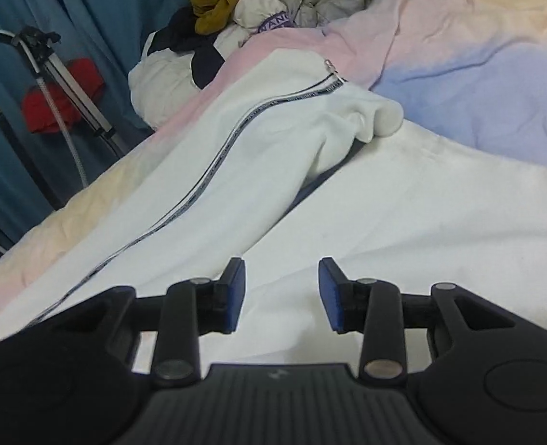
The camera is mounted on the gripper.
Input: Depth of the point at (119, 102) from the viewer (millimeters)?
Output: The point at (119, 102) sits 1453 millimeters from the camera.
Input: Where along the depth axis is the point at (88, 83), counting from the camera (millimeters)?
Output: From the viewpoint of this photo, the point at (88, 83) is 1307 millimeters away.
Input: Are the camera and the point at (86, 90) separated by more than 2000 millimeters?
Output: No
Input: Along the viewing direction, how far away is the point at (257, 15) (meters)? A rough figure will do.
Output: The point at (257, 15) lies at roughly 0.97 meters from the camera.
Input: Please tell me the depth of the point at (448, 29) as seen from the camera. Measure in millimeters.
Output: Relative to the camera, the point at (448, 29) sits at a depth of 413 millimeters.
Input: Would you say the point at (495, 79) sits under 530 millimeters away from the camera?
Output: Yes
